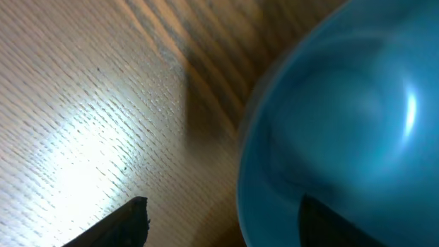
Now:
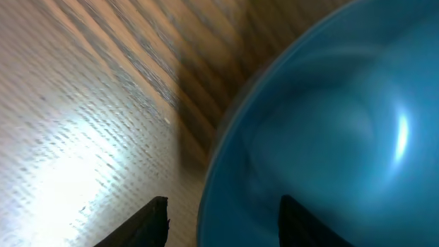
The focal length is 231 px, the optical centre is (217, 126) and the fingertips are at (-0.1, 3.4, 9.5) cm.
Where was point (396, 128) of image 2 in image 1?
[405, 106]
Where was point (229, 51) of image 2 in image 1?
[258, 34]
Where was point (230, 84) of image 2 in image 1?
[257, 64]
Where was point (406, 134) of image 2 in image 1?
[415, 111]
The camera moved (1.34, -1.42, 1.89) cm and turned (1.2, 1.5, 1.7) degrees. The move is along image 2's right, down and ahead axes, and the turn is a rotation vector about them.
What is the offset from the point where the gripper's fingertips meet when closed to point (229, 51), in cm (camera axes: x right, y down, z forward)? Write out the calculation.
Same point in image 1: (258, 34)
Lens distortion: small
Corrected for the turn = (258, 34) rotated by (-1.2, -1.5, -1.7) degrees = (249, 39)
Parallax in x = 249 − 229 = 20 px
Pixels from centre = 249 − 217 = 32 px
Depth = (focal length × move right − pixels from centre × move ahead) / parallax = (231 × 1.34 − 32 × 1.89) / 20 = (309.54 − 60.48) / 20 = 249.06 / 20 = 12.5 cm
Right of the camera = (x − centre x) × depth / focal length = (229 − 217) × 12.5 / 231 = 0.6 cm
Down from the camera = (y − centre y) × depth / focal length = (51 − 126) × 12.5 / 231 = -4.1 cm
Offset = (right, down, depth) − fingertips = (0.6, -4.1, 12.5) − (-0.1, 3.4, 9.5) = (0.7, -7.5, 3.0) cm
Between the fingers? no
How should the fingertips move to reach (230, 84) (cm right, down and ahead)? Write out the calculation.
Same point in image 1: (257, 64)
Lens distortion: small
Corrected for the turn = (257, 64) rotated by (-1.2, -1.5, -1.7) degrees = (249, 68)
Parallax in x = 249 − 230 = 19 px
Pixels from centre = 249 − 217 = 32 px
Depth = (focal length × move right − pixels from centre × move ahead) / parallax = (231 × 1.34 − 32 × 1.89) / 19 = (309.54 − 60.48) / 19 = 249.06 / 19 = 13.1 cm
Right of the camera = (x − centre x) × depth / focal length = (230 − 217) × 13.1 / 231 = 0.7 cm
Down from the camera = (y − centre y) × depth / focal length = (84 − 126) × 13.1 / 231 = -2.4 cm
Offset = (right, down, depth) − fingertips = (0.7, -2.4, 13.1) − (-0.1, 3.4, 9.5) = (0.8, -5.8, 3.6) cm
Between the fingers? no
